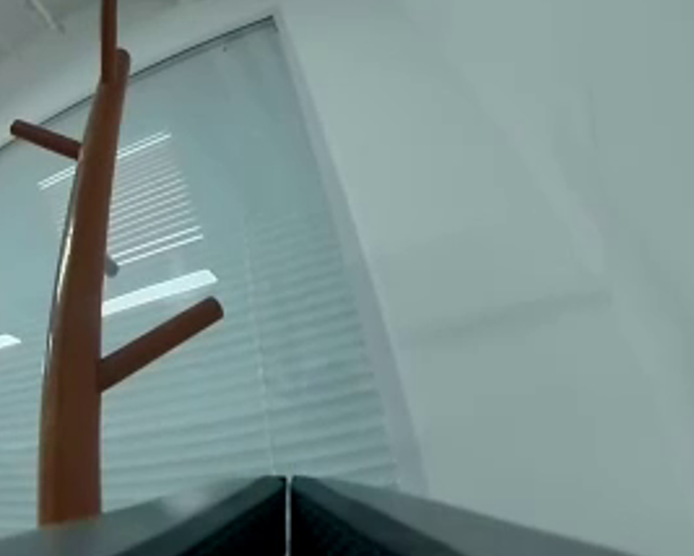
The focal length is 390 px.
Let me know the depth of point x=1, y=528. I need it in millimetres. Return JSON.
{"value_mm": 362}

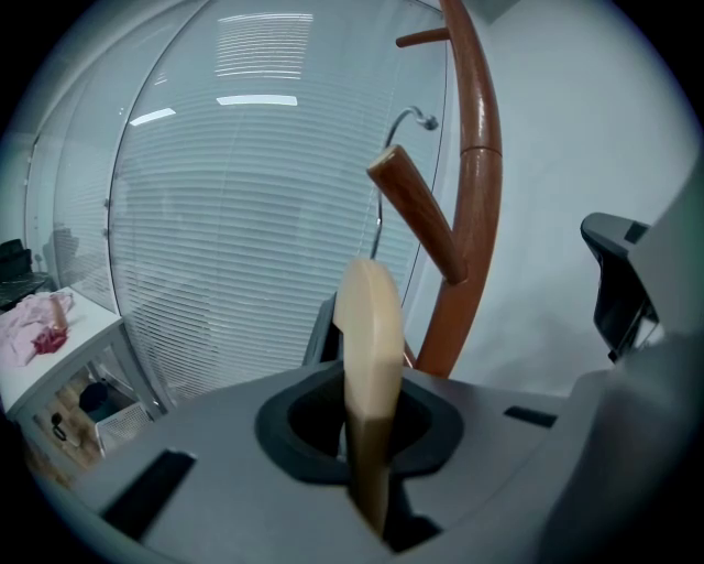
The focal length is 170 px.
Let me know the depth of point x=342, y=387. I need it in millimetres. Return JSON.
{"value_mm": 84}

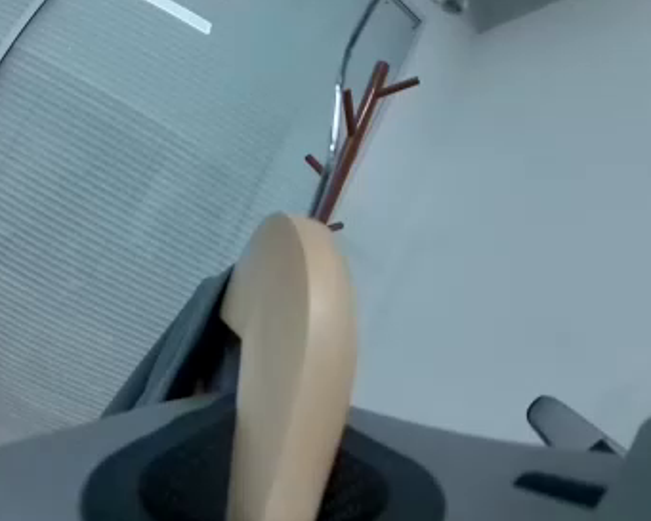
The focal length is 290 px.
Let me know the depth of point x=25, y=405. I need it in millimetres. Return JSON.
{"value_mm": 468}

